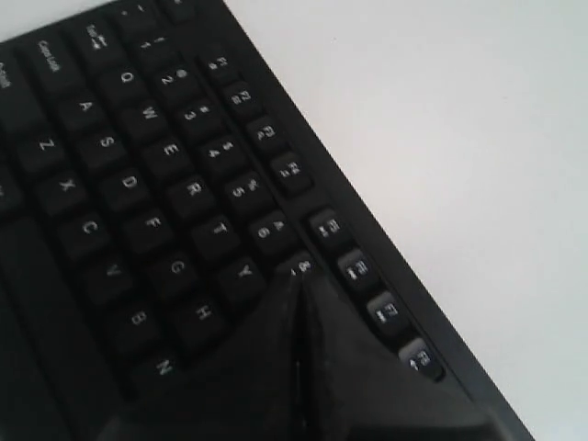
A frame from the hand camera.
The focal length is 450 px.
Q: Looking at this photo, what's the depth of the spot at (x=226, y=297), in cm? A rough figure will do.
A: 16
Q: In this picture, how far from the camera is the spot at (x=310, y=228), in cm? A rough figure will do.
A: 17
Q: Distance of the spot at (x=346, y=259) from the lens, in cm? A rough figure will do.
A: 16
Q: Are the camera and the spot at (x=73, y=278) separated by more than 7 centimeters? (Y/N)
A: Y
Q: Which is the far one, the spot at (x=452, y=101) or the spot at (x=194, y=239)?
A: spot at (x=452, y=101)
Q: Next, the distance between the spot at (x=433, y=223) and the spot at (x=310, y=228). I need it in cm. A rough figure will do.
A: 7
